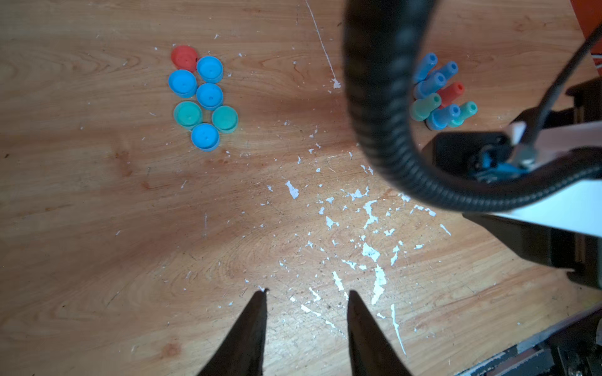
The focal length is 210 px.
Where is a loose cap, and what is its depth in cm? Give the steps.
Location: (209, 96)
Edges: (199, 102), (220, 89)
Size in the image = √((220 - 199)² + (102 - 89)²) = 25 px
Actual size ≈ 2.6 cm
Depth = focal length · actual size / size in the image = 210 · 2.6 / 25 = 21.8 cm
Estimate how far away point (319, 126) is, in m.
0.254
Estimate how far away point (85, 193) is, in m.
0.192
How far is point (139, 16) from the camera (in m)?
0.229
